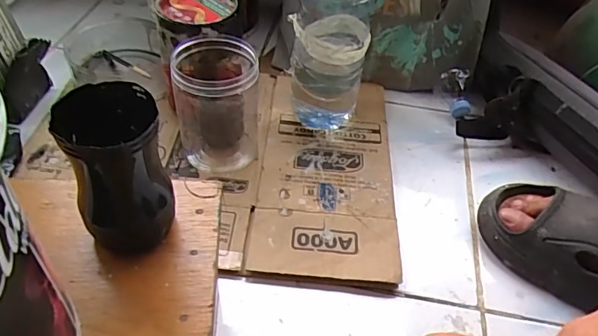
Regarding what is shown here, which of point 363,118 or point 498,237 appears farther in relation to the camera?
point 363,118

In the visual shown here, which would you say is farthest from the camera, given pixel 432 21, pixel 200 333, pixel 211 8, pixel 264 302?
pixel 432 21

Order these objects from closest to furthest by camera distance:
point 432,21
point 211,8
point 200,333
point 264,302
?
point 200,333
point 264,302
point 211,8
point 432,21

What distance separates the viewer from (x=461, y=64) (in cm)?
64.2

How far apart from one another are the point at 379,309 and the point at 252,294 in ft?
0.393

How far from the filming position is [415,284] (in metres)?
0.467

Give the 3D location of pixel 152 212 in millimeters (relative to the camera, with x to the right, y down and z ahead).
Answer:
(-96, 29, 312)

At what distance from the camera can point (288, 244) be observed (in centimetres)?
48.3

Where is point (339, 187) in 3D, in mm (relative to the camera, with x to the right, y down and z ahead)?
(46, 22, 541)

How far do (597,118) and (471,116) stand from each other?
0.155m

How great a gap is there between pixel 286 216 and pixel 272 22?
0.426 metres

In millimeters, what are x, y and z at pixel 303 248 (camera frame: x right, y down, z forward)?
(5, 81, 480)

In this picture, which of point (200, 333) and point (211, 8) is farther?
point (211, 8)

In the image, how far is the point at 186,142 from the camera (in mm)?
558

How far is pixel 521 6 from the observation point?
0.705 metres

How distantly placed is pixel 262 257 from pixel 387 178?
0.601ft

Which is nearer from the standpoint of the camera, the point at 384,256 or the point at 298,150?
the point at 384,256

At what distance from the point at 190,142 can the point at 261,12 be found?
1.099 feet

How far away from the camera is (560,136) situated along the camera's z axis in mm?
562

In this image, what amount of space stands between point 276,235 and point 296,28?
0.760 feet

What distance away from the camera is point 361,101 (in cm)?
65.0

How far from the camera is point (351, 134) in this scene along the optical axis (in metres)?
0.611

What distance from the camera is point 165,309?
0.965ft
